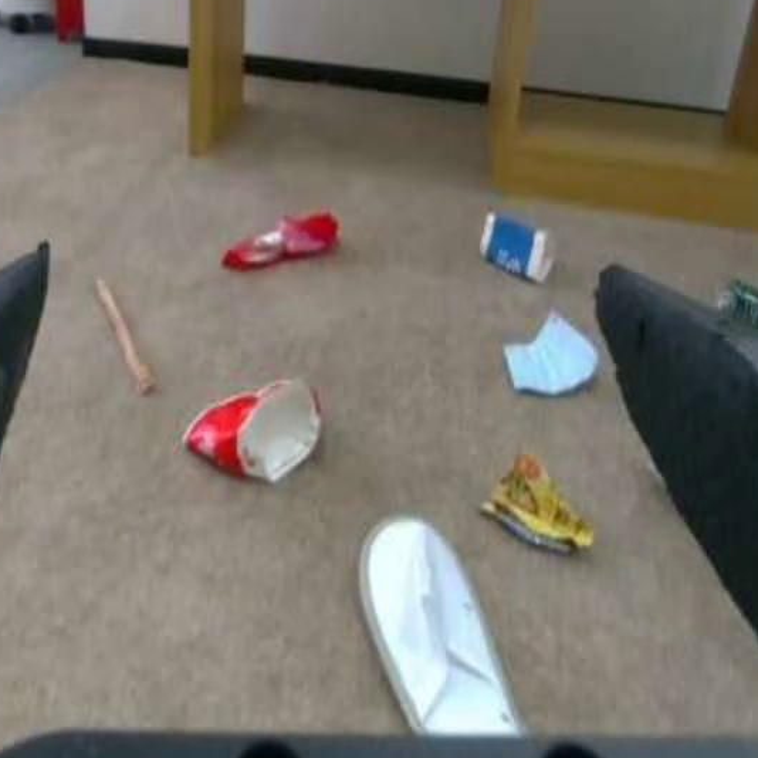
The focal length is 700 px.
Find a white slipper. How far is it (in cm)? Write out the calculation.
Position in the image: (425, 615)
Edges: (380, 654), (481, 616)
Size in the image = √((481 − 380)² + (654 − 616)²) = 108 px
True size ≈ 10.1 cm
Distance from the camera = focal length × true size / size in the image = 700 × 10.1 / 108 = 65.5 cm
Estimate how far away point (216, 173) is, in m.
1.486
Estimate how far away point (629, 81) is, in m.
1.905
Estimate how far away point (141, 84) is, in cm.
198.7
